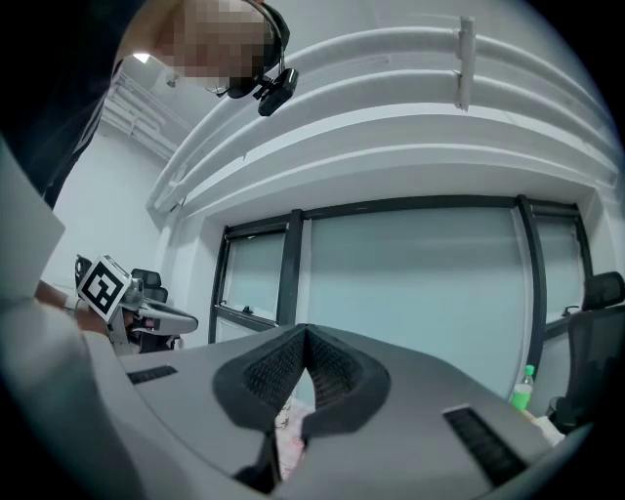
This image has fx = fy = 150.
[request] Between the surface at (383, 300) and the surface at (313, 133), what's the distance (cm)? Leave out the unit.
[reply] 100.9
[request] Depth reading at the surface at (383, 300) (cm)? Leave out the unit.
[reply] 76.8
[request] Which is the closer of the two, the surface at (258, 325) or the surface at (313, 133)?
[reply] surface at (313, 133)
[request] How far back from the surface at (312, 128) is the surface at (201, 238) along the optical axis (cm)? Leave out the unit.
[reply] 56.4
